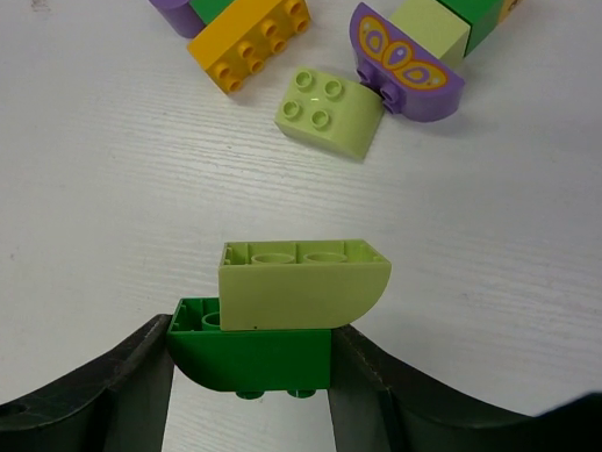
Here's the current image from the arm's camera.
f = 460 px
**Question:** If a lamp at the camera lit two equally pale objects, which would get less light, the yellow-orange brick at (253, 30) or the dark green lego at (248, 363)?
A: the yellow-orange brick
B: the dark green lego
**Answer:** A

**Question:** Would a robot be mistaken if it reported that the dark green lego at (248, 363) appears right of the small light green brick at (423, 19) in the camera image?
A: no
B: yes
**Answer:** B

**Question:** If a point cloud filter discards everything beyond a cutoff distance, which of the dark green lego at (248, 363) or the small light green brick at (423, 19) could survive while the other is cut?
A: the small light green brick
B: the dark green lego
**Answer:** B

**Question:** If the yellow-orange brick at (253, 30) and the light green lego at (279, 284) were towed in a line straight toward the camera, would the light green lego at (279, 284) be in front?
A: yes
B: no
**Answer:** A

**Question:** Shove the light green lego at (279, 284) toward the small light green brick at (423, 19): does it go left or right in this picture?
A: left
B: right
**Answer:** B

